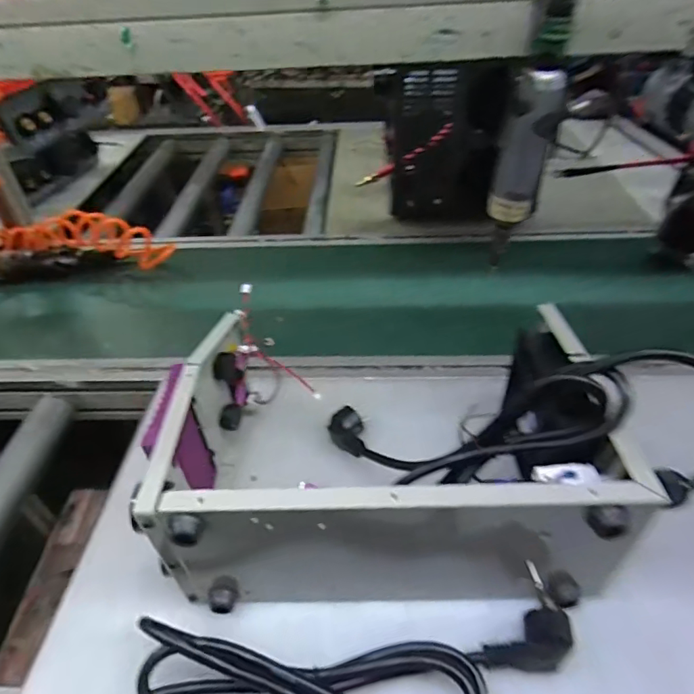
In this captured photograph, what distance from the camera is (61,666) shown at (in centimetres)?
39.3

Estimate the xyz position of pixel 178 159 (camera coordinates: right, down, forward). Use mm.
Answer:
(-477, -530, 1404)

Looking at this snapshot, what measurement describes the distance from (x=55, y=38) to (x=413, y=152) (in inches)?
23.78

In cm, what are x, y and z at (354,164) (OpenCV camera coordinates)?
(1.7, -42.5, 115.1)

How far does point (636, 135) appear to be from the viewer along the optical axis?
1.13m

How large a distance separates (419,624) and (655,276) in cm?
69.6

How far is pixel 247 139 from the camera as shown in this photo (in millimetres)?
1449

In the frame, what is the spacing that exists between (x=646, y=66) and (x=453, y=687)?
1342 mm

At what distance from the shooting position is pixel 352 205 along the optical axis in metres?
0.99

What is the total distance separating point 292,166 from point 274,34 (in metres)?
1.15

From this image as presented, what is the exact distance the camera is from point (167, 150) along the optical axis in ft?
4.48

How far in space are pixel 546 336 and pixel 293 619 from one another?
330 mm

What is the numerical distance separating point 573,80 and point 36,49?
1513 mm

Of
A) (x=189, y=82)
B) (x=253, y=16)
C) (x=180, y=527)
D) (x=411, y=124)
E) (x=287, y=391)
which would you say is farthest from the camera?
(x=189, y=82)

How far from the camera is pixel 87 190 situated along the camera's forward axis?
1184 mm

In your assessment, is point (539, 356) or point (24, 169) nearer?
point (539, 356)

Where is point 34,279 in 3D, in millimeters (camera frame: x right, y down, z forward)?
(-542, -117, 857)

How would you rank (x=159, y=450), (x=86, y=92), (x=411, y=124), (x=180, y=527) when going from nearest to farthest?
(x=180, y=527) → (x=159, y=450) → (x=411, y=124) → (x=86, y=92)

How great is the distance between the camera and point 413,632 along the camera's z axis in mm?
396

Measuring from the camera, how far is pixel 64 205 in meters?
1.12

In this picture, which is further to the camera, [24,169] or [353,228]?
[24,169]

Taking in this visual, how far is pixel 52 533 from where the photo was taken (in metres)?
0.93

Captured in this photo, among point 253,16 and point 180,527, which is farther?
point 253,16
